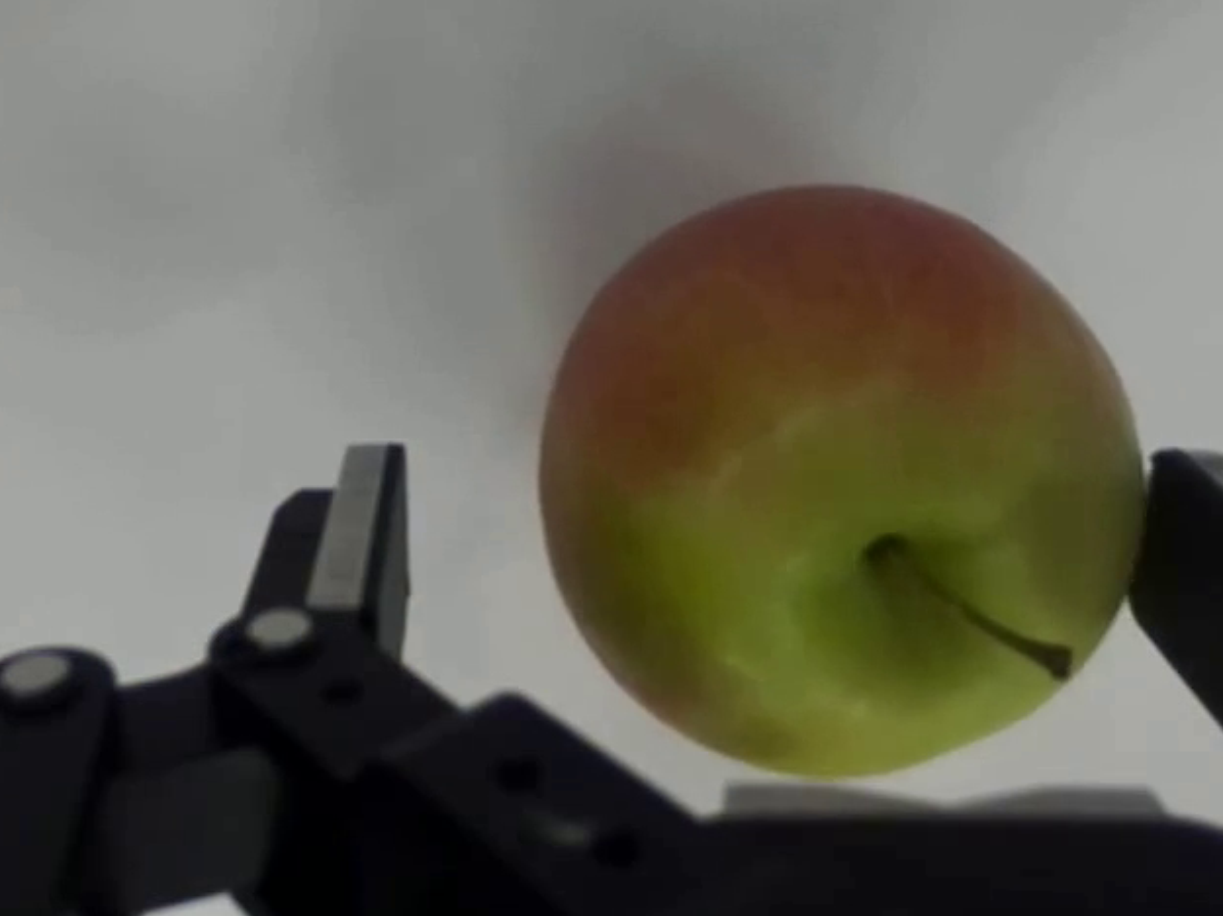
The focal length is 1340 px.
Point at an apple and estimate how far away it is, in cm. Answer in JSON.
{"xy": [836, 466], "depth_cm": 12.8}
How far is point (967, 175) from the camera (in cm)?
18.5
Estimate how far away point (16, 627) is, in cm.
19.2
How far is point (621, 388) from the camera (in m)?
0.140
